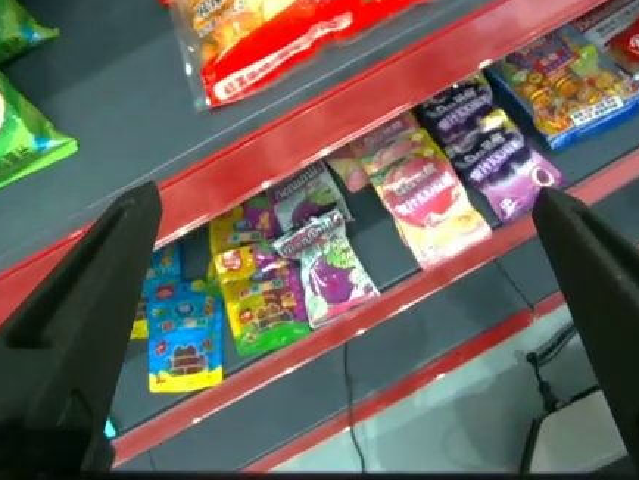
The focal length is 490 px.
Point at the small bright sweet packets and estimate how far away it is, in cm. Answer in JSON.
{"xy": [330, 245], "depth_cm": 69.4}
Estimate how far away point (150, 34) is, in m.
0.40
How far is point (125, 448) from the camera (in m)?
0.67
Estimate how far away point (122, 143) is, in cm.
34.6
